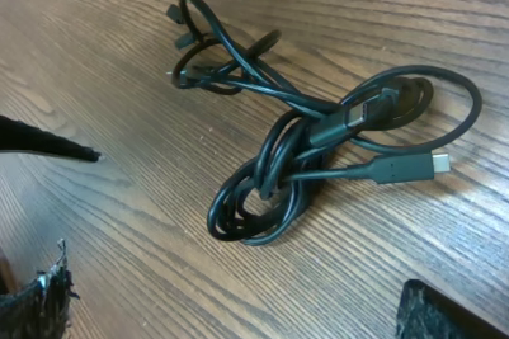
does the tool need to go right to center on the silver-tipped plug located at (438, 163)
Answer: Yes
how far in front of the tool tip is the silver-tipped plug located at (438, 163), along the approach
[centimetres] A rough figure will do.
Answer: 11
